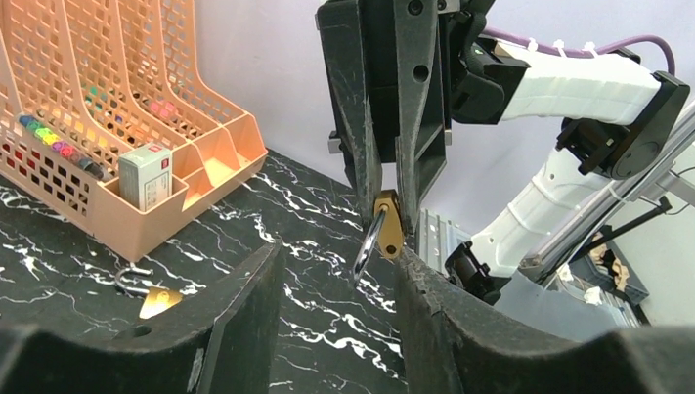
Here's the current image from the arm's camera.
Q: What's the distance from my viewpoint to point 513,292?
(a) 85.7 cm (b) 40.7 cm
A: a
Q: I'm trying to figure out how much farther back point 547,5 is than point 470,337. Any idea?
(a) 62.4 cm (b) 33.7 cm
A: a
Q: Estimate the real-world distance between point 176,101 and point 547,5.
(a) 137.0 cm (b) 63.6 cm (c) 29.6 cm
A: b
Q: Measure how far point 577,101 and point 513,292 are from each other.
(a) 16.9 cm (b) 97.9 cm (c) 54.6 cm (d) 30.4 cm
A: c
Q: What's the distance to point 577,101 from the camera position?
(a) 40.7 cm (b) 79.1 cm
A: a
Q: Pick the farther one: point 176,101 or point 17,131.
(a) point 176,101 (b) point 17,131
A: a
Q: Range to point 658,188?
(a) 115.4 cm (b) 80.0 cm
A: b
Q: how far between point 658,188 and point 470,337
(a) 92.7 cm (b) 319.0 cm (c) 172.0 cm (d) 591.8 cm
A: a
